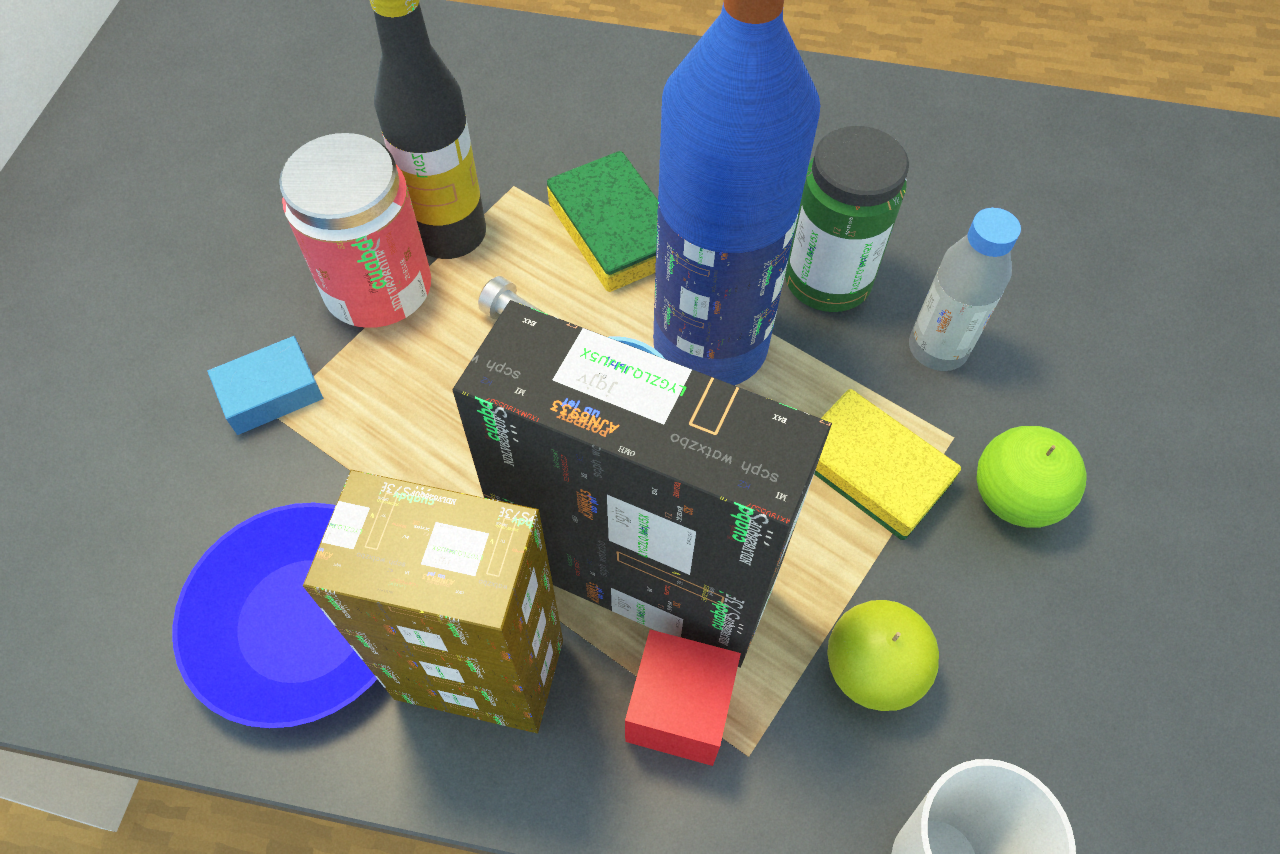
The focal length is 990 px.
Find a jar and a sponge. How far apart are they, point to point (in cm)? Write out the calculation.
Jar: pixel (846, 217), depth ≈ 67.1 cm
Sponge: pixel (882, 465), depth ≈ 67.5 cm
Offset in the image plane ≈ 17.0 cm
Depth offset = 67.5 − 67.1 = 0.4 cm
Distance = √(offset in the image plane² + depth offset²) = √(17.0² + 0.4²) = 17.0 cm
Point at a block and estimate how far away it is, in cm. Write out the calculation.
Location: (264, 385)
Edges: (220, 403), (308, 366)
Apparent size = √((308 − 220)² + (403 − 366)²) = 95 px
Actual size ≈ 6.4 cm
Distance from the camera = focal length × actual size ÷ apparent size = 990 × 6.4 ÷ 95 = 66.7 cm
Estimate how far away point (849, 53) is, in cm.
188.1
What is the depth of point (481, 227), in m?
0.789
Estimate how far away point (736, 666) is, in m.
0.575
